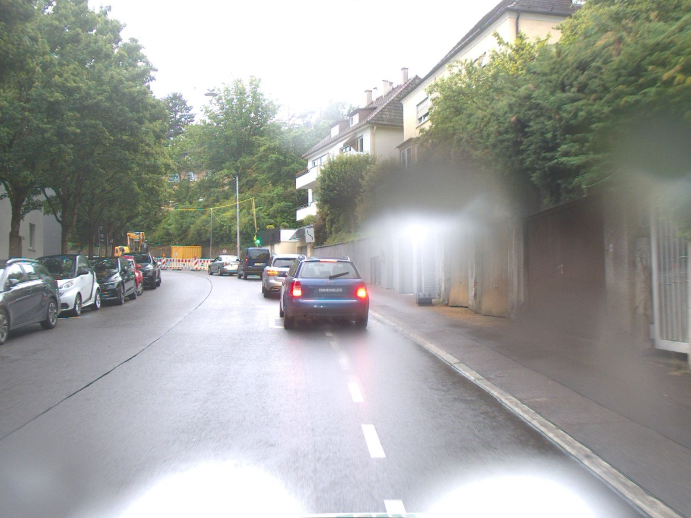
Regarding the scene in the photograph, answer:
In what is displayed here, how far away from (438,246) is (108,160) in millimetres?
13606

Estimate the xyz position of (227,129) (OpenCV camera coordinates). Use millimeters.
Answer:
(-13533, -14152, 79962)

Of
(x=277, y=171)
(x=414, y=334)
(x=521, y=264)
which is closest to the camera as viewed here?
(x=414, y=334)

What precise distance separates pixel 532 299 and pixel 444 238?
676cm

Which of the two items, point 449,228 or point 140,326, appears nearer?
point 140,326

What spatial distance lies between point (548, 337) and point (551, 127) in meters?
3.58

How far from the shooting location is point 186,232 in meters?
76.9

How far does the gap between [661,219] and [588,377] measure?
7.32 feet

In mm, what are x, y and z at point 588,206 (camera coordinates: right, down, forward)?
(3858, -799, 11028)

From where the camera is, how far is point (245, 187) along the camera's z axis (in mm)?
74964

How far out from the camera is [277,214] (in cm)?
6754

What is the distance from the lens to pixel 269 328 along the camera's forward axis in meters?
14.5

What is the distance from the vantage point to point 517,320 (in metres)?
14.2

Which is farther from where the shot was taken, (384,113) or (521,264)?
(384,113)

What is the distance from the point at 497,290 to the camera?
16.1 metres

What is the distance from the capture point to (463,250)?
19.1 metres

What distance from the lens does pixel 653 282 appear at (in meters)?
9.21

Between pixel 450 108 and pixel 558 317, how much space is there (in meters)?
6.13

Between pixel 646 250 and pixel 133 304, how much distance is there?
55.3ft

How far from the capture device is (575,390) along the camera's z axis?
759cm

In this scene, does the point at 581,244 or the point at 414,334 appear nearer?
the point at 581,244

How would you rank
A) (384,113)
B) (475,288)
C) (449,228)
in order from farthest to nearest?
1. (384,113)
2. (449,228)
3. (475,288)

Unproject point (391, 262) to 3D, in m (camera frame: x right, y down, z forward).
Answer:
(1.86, 0.13, 28.25)
